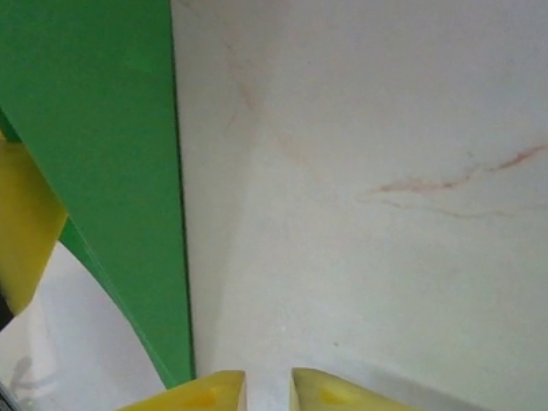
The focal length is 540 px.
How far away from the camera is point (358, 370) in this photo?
0.108 metres

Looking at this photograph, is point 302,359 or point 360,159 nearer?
point 360,159

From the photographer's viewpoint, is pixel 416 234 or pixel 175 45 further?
pixel 175 45

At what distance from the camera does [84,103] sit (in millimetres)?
122

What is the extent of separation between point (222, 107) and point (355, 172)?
38mm

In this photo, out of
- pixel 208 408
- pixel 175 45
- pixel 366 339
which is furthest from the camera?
pixel 175 45

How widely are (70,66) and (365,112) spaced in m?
0.069

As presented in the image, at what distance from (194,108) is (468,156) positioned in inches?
2.69

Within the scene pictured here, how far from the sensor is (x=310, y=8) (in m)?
0.093

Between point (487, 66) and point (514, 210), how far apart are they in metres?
0.020

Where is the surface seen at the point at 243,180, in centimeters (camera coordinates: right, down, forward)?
(-0.7, -0.5, 11.9)

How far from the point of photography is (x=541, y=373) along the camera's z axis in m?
0.079

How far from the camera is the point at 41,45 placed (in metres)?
0.116

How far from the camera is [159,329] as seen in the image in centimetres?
14.8

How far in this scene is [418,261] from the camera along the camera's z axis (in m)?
0.090

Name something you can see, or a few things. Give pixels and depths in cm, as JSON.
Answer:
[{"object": "paper plane", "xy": [73, 82], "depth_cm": 12.0}]

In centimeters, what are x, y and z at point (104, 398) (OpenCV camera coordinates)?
(-7.6, 8.7, 23.9)

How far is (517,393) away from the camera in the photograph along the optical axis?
83 mm
